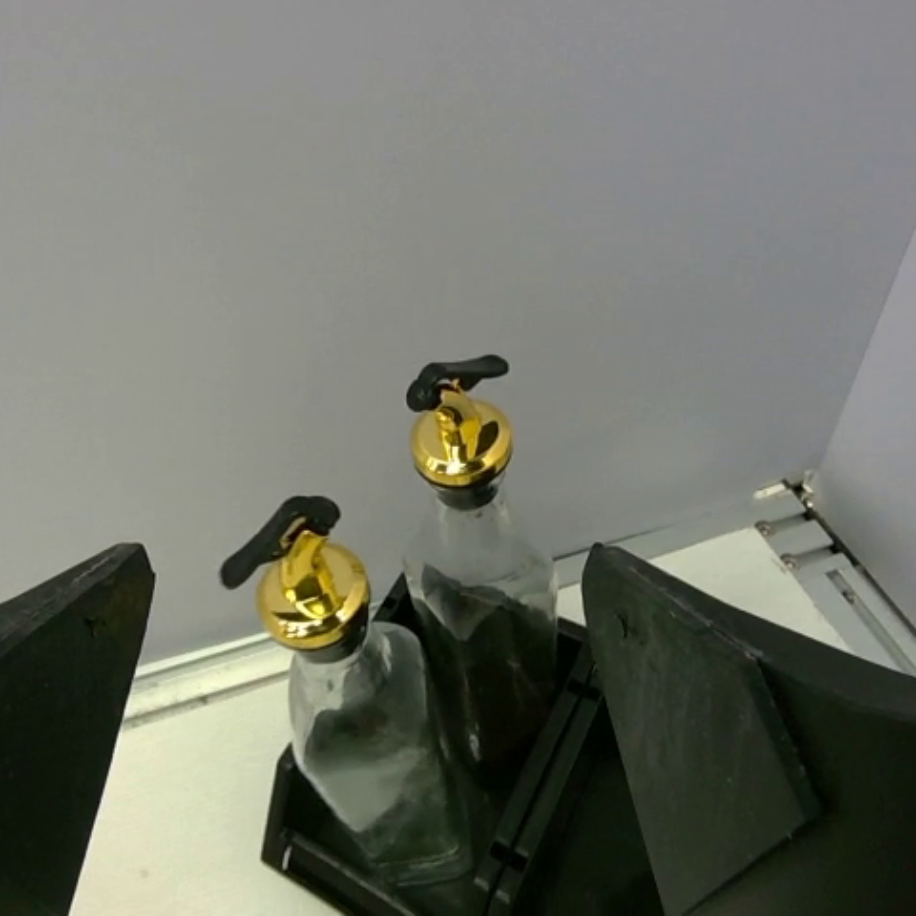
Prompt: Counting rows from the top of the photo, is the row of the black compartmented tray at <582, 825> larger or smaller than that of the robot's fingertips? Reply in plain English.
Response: The row number is larger for the black compartmented tray at <582, 825>.

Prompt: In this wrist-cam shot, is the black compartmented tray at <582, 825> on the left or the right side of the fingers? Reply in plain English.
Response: In the photo, the black compartmented tray at <582, 825> is found to the right of the gripper.

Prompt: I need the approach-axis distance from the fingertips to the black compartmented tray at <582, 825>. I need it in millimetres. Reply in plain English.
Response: The remaining forward travel before the fingers are even with the black compartmented tray at <582, 825> is 33 millimetres.

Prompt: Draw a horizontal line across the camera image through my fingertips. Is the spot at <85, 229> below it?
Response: No.

